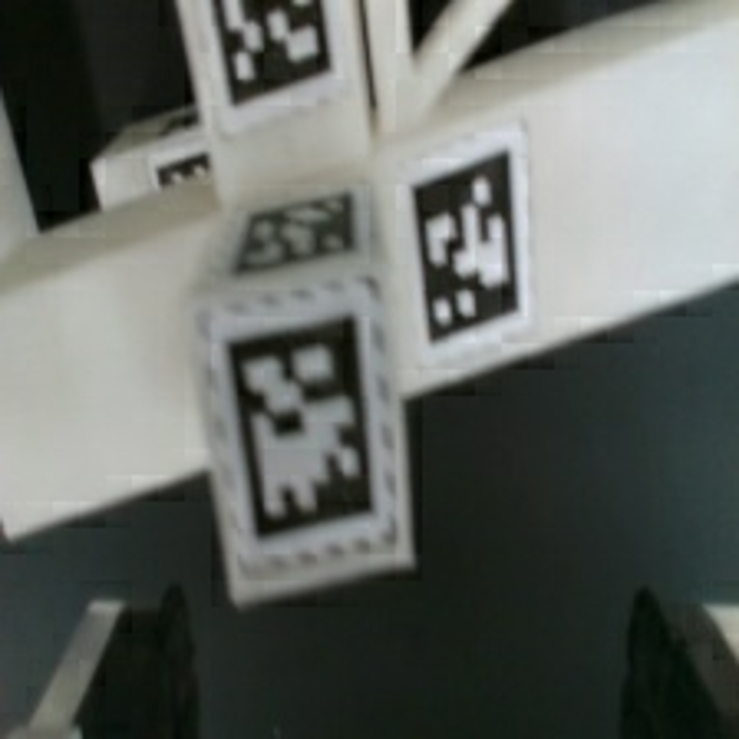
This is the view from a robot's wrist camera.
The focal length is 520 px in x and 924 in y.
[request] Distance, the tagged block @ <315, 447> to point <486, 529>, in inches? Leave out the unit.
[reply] 6.1
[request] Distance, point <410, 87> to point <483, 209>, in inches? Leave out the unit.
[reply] 0.7
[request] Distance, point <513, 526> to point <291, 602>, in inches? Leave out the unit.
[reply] 3.8
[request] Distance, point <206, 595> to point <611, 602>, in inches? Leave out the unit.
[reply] 6.9
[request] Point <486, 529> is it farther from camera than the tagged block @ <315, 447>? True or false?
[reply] True
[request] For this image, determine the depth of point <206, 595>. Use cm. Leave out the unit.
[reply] 22.4
